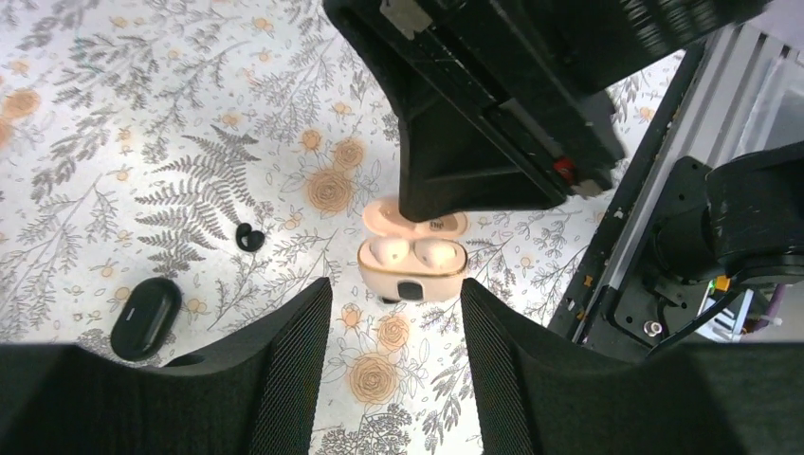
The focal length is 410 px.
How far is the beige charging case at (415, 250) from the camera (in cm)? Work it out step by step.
Real size ≈ 5.2 cm
Opposite edges: (358, 249), (466, 252)
Size in the image = √((466 - 358)² + (252 - 249)²) = 108 px
Depth = focal length · real size / size in the image = 410 · 5.2 / 108 = 19.7 cm
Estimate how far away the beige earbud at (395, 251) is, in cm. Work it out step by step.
Real size ≈ 1.8 cm
Opposite edges: (371, 251), (409, 251)
Size in the image = 409 - 371 = 38 px
Depth = focal length · real size / size in the image = 410 · 1.8 / 38 = 19.4 cm
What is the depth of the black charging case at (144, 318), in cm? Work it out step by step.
Real size ≈ 3.8 cm
Opposite edges: (124, 308), (168, 330)
Size in the image = √((168 - 124)² + (330 - 308)²) = 49 px
Depth = focal length · real size / size in the image = 410 · 3.8 / 49 = 31.8 cm
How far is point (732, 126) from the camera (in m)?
0.442
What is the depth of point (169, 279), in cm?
34.8
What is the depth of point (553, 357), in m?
0.075
